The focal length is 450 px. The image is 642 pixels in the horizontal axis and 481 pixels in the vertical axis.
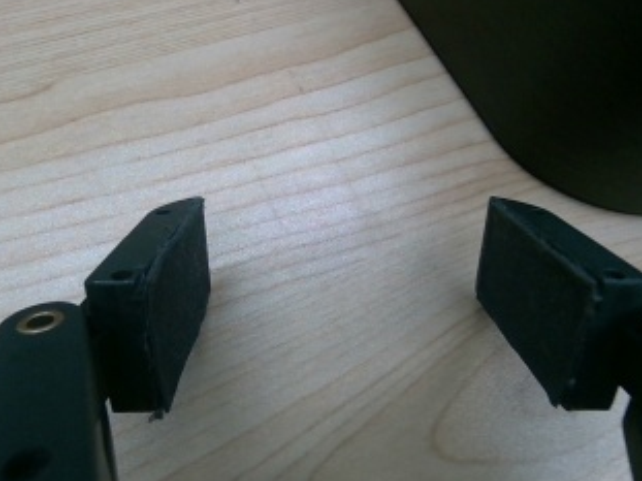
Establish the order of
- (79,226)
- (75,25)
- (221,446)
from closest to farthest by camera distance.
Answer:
(221,446) → (79,226) → (75,25)

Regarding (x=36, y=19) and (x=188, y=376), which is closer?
(x=188, y=376)

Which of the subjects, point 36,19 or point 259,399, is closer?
point 259,399

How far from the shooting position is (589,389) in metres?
0.072

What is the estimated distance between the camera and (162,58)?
5.45 inches

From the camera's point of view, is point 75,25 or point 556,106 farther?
point 75,25

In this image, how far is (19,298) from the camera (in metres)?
0.102

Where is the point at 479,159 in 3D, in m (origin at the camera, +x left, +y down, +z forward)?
(-0.045, -0.023, 0.127)

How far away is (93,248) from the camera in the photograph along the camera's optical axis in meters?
0.108

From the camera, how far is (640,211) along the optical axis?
11.8 cm

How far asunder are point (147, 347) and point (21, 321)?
1.8 cm

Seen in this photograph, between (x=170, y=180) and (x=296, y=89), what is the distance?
0.047 meters

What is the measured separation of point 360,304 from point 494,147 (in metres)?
0.062

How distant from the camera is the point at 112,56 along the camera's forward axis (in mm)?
138

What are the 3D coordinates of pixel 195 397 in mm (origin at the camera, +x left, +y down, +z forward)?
(27, 33, 95)

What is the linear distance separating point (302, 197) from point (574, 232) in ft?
0.209

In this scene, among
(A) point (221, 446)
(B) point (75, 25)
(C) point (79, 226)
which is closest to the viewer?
(A) point (221, 446)

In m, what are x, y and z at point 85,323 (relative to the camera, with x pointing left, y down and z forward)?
(0.034, 0.012, 0.064)

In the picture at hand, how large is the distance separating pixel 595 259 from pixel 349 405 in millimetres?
55

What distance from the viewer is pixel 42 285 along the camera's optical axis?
103 millimetres

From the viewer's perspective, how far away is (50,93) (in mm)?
130

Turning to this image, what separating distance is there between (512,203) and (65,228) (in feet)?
0.344

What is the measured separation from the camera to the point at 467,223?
0.117m
